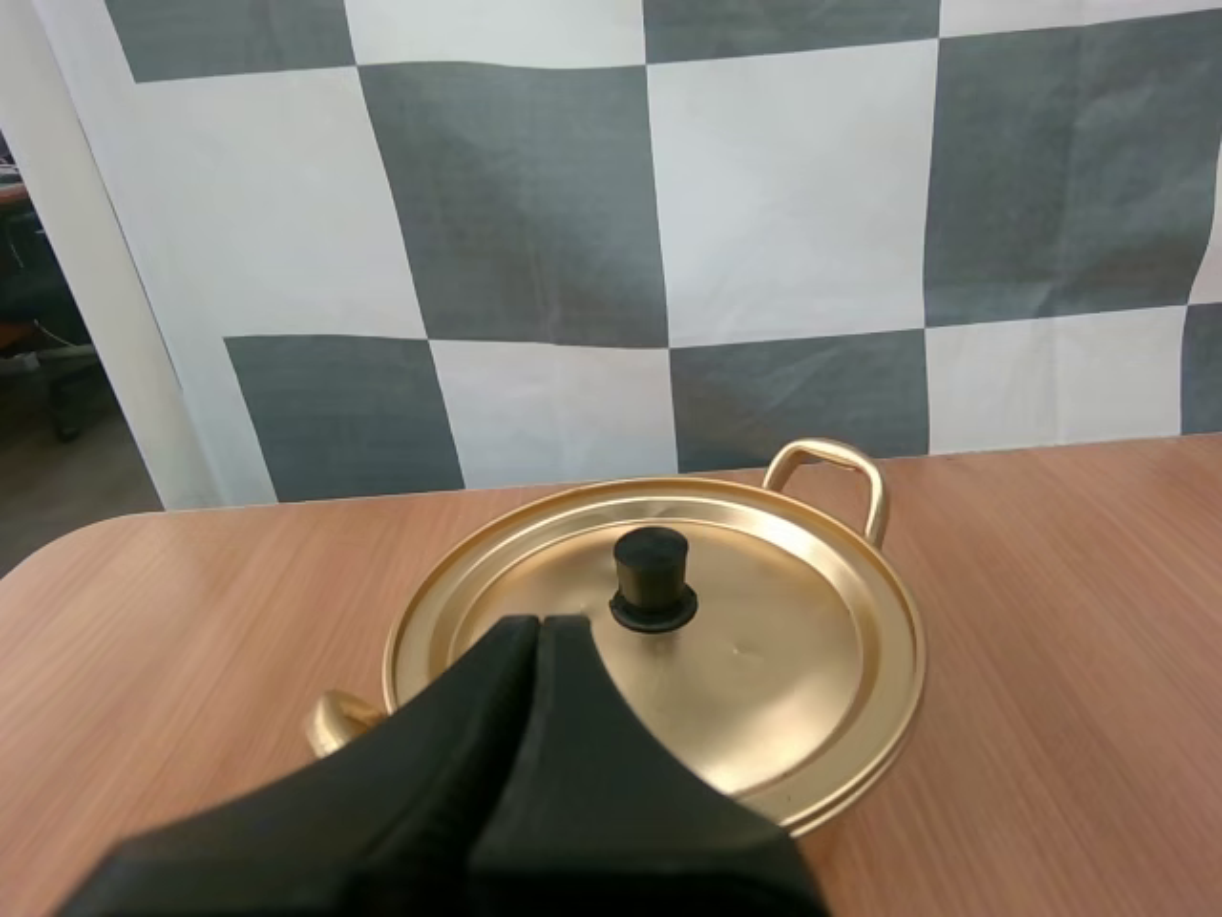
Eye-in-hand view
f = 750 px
Let me know the length of the black knob at 655,600. Give it in inches. Digits only.
1.3
Do you know how wide the black knob at 655,600 is? Give it in inches. Digits only.
0.8
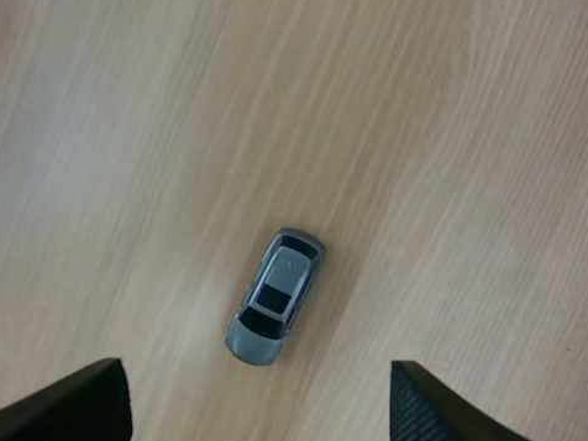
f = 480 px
Let me know the length of the car at 289,267. Give it in inches. Digits only.
2.6
Do you know how wide the car at 289,267 is? Give it in inches. Digits only.
1.0
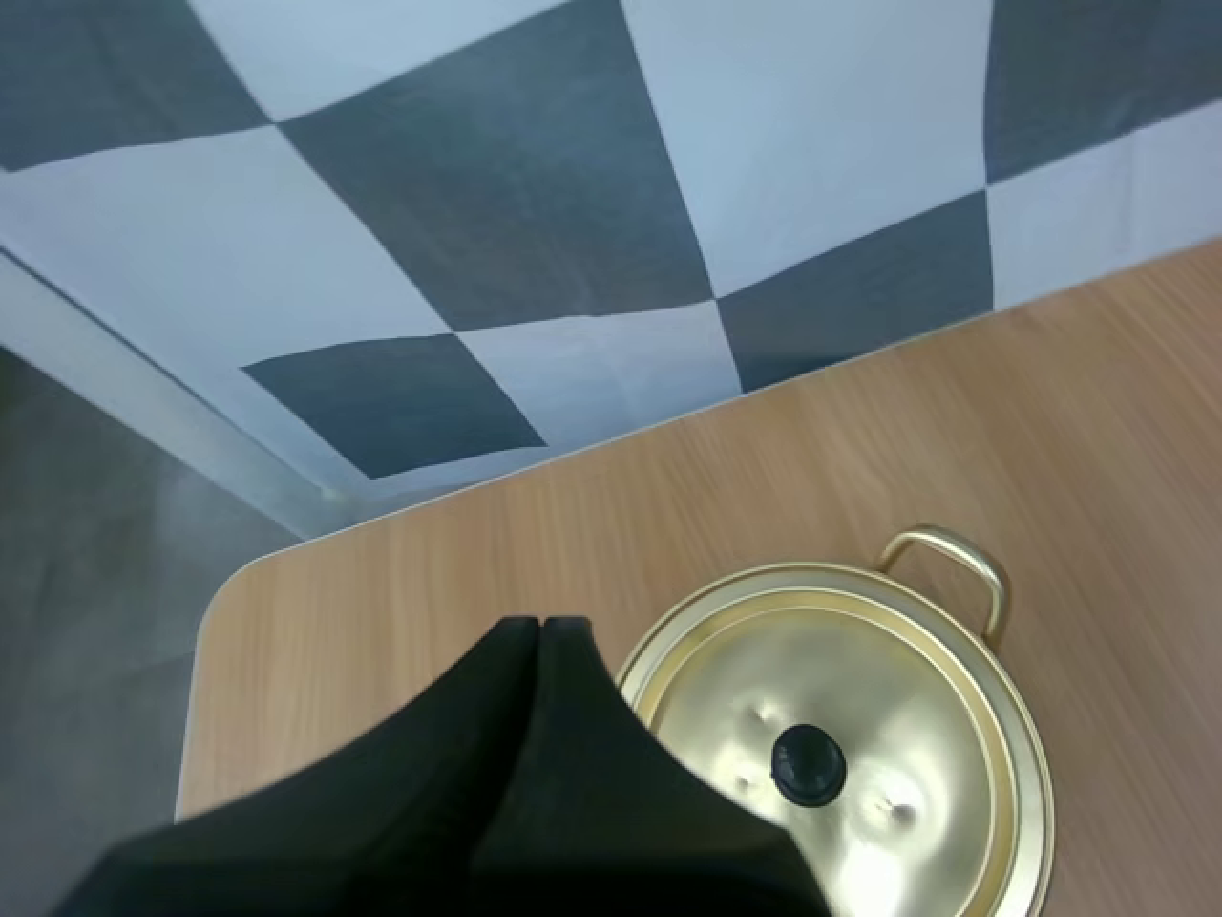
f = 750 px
Do you know how wide the black round knob at 808,759 is? Give it in inches. Digits only.
1.0
